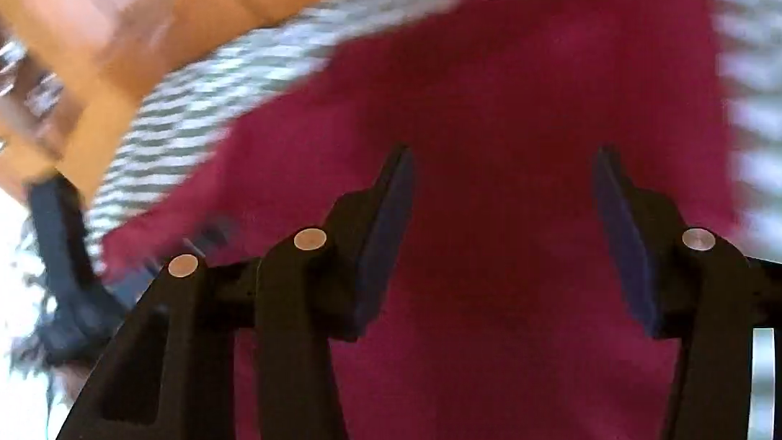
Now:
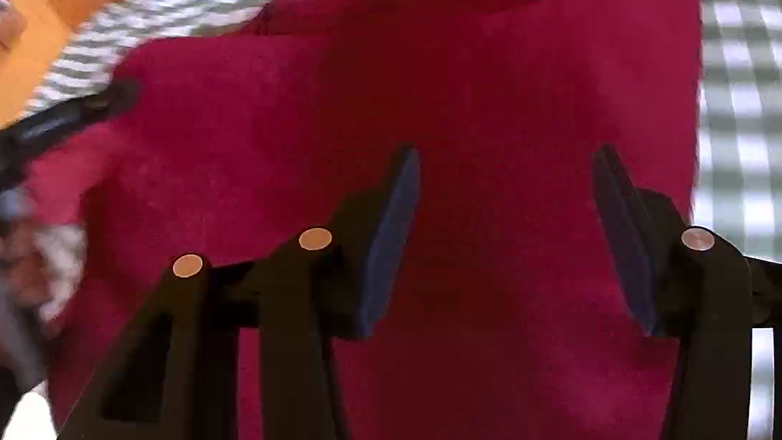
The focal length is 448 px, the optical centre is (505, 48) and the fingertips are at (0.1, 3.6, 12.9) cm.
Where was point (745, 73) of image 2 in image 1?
[757, 50]
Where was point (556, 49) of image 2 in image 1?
[577, 53]
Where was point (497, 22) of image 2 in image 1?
[526, 35]
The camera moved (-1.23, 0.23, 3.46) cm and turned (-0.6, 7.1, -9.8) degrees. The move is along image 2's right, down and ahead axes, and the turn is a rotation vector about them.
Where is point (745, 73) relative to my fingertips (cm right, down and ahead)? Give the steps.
In image 1: (757, 50)
Lens distortion: large, but it mostly cancels out here
Corrected for the turn = (757, 50) rotated by (0.6, -7.1, 9.8) degrees = (685, 81)
Disparity in x = 685 - 745 = -60 px
Pixels from centre = 685 - 505 = 180 px
Depth = (focal length * move right - pixels from centre * move ahead) / disparity = (448 * (-1.23) - 180 * 3.46) / (-60) = (-551.04 - 622.8) / (-60) = -1173.84 / (-60) = 19.6 cm
Right of the camera ≈ 11.8 cm
Down from the camera ≈ 1.2 cm
Offset = (right, down, depth) - fingertips = (11.8, 1.2, 19.6) - (0.1, 3.6, 12.9) = (11.7, -2.4, 6.7) cm
Would the fingertips close on that exact spot? no
